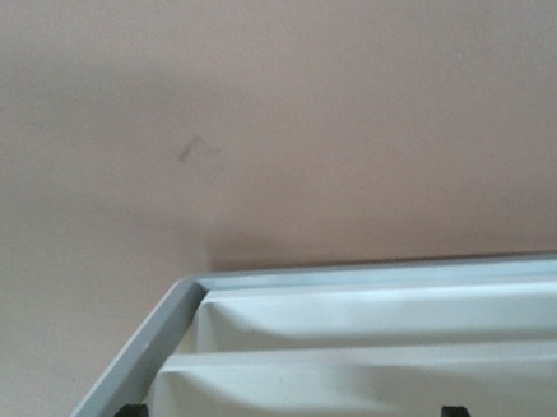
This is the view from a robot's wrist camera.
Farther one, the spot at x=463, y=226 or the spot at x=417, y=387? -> the spot at x=463, y=226
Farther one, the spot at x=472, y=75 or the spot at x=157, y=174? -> the spot at x=157, y=174
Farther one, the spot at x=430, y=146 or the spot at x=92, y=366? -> the spot at x=92, y=366
